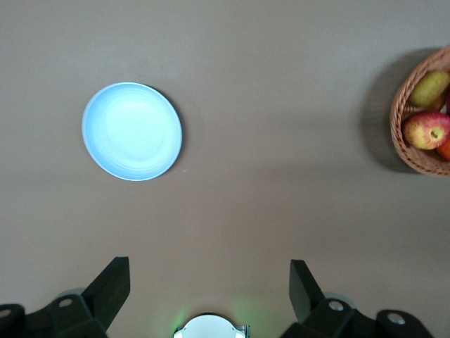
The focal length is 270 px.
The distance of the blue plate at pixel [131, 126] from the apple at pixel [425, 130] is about 564 millimeters.
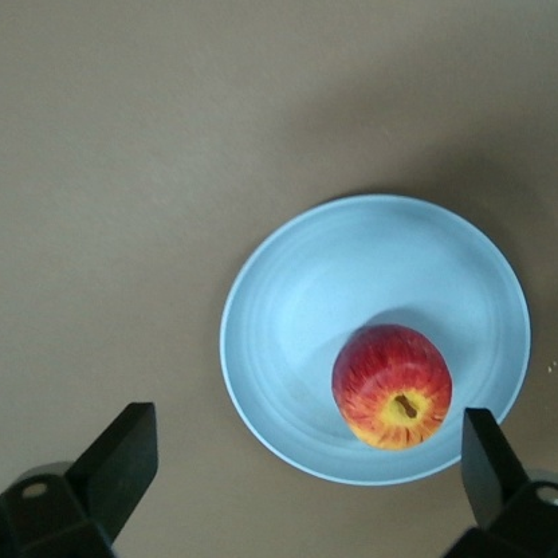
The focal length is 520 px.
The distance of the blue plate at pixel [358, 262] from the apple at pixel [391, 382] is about 83 millimeters.
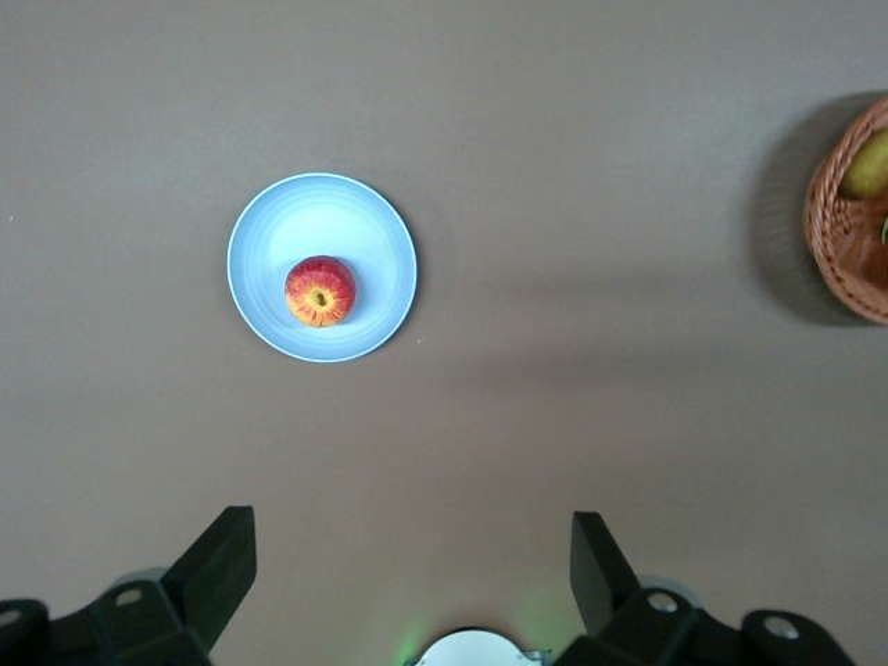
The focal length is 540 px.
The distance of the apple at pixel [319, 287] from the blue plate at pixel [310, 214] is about 94 millimeters.
